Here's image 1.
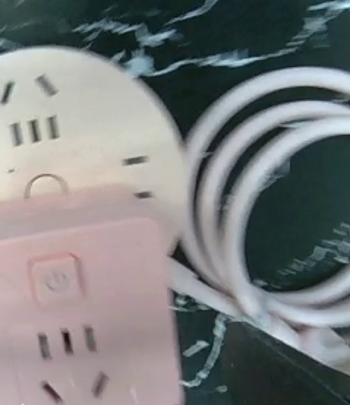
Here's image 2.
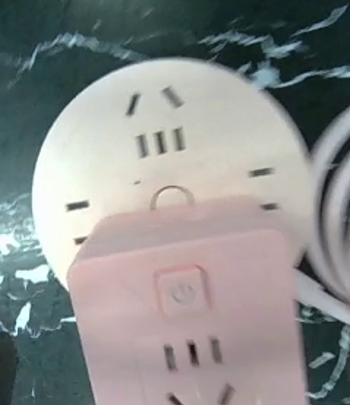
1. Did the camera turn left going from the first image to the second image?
yes
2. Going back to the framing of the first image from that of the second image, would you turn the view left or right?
right
